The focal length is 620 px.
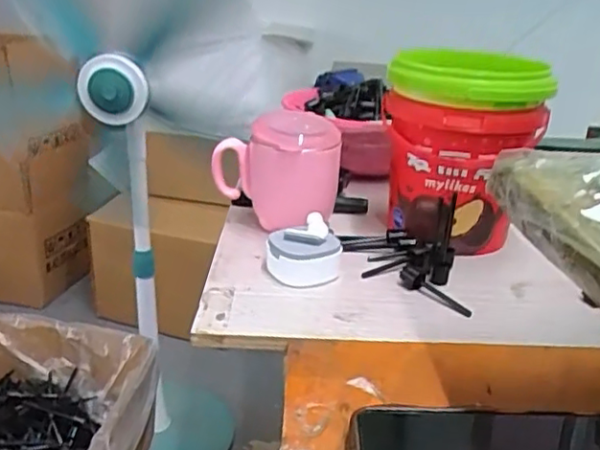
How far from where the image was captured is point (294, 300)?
1.483ft

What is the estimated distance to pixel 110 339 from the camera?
86.1 centimetres

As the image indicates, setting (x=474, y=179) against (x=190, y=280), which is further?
(x=190, y=280)

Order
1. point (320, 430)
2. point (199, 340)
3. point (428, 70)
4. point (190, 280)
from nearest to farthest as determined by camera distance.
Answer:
point (320, 430) → point (199, 340) → point (428, 70) → point (190, 280)

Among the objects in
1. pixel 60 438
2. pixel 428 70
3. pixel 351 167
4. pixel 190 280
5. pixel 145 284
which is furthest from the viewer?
pixel 190 280

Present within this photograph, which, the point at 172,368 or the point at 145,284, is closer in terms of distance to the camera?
the point at 145,284

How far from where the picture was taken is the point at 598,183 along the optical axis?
26.4cm

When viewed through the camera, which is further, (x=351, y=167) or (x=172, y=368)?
(x=172, y=368)

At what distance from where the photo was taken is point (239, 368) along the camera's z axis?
1.511 metres

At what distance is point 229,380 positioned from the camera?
150.8 cm

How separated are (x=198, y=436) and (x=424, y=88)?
100.8 cm

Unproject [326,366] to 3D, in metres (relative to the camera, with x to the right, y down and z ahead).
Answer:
(0.016, 0.084, 0.371)

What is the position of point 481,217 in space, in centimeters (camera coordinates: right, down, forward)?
(15.0, -0.6, 51.6)

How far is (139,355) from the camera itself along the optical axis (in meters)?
0.864

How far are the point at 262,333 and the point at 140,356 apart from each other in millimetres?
508

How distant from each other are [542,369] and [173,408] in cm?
105.2

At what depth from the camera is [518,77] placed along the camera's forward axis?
473 mm

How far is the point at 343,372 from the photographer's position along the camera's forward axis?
366 mm

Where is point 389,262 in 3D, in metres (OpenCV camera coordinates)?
(0.073, 0.031, 0.509)

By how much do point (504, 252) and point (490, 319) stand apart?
0.354 feet

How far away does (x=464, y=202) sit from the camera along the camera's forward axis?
510mm

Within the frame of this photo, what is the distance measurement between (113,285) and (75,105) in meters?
0.482

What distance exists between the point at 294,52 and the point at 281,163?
3.615ft
